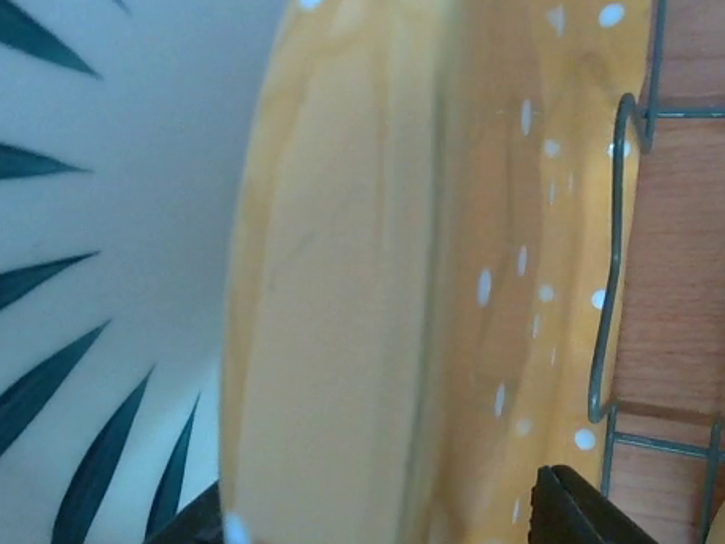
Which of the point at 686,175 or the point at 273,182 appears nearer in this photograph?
the point at 273,182

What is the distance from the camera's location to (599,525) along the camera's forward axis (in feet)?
0.23

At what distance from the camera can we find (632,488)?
0.680ft

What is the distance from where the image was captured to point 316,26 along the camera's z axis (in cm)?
6.3

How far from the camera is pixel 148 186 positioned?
12.1cm

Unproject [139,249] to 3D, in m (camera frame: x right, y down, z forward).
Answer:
(-0.043, -0.004, 0.121)

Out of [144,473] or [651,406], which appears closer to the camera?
[144,473]

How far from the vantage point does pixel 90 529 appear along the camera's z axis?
114mm

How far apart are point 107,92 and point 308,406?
8.0cm

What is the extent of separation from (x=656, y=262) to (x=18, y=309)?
0.19 meters

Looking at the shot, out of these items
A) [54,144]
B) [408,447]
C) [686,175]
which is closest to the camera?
[408,447]

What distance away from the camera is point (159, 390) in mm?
126

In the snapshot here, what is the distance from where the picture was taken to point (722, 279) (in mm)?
197

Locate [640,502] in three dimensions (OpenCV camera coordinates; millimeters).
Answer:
(96, 79, 206)

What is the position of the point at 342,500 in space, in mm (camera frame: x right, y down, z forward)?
(-2, 22, 60)

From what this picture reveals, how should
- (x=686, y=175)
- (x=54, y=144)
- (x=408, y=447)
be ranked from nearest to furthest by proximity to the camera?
(x=408, y=447) < (x=54, y=144) < (x=686, y=175)

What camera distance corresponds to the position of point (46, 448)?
10.6 cm

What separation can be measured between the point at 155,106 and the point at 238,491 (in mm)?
85

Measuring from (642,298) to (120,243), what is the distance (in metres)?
0.17

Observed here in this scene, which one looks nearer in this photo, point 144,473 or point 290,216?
point 290,216

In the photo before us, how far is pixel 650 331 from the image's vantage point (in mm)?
207

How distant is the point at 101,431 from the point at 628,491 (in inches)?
6.86

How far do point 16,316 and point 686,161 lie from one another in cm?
19.9
